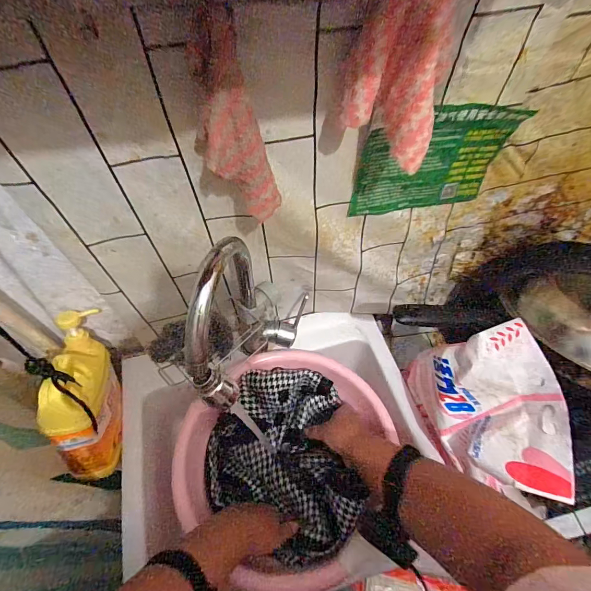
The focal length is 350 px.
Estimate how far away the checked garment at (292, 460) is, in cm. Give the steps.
Endpoints: (292, 369), (292, 571)
Actual size ≈ 32.3 cm
Apparent size = 571 - 369 = 202 px
Distance = focal length * actual size / apparent size = 350 * 32.3 / 202 = 56.0 cm
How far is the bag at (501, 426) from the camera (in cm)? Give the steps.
Endpoints: (468, 340), (531, 510)
Actual size ≈ 25.8 cm
Apparent size = sqrt((531 - 468)^2 + (510 - 340)^2) = 181 px
Distance = focal length * actual size / apparent size = 350 * 25.8 / 181 = 49.9 cm
